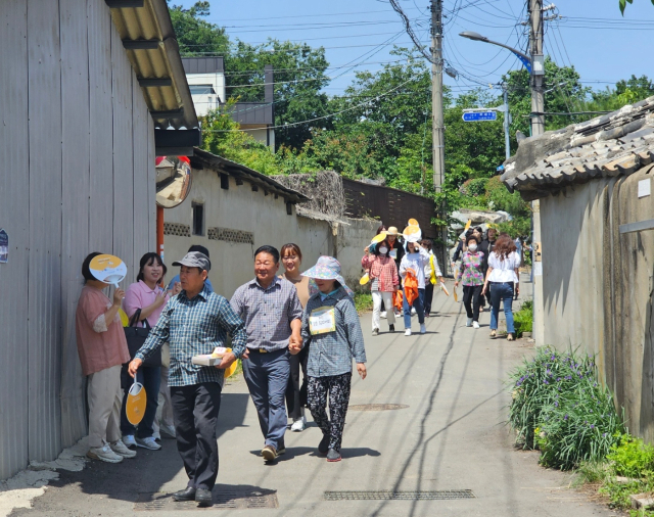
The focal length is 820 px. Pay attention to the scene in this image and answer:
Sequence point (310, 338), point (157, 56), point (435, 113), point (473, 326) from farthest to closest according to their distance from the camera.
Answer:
point (435, 113), point (473, 326), point (157, 56), point (310, 338)

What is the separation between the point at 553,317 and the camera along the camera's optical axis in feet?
30.1

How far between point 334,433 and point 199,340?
184 centimetres

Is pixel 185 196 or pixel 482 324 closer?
pixel 185 196

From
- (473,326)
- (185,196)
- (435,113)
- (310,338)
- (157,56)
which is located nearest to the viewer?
(310,338)

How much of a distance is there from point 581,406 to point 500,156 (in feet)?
136

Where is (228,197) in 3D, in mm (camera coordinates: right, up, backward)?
(-1846, 1138, -15352)

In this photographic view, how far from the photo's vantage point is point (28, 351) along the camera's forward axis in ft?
20.3

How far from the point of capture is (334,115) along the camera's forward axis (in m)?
47.8

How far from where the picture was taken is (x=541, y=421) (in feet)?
23.1

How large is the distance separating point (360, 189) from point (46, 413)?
1878 cm

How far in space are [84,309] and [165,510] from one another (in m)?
1.93

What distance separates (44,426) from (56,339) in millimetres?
730

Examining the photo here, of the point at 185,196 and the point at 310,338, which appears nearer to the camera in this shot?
the point at 310,338

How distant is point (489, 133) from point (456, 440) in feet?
132

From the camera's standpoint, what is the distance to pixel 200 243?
45.8ft

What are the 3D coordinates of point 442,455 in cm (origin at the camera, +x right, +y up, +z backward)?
(106, -179, -747)

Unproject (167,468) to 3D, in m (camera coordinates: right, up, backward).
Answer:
(-1.37, -1.80, -7.04)

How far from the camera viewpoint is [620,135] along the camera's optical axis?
332 inches

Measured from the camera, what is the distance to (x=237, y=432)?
8.55m

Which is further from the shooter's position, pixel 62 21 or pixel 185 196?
pixel 185 196

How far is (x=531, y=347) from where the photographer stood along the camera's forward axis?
542 inches

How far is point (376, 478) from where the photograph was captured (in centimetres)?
665
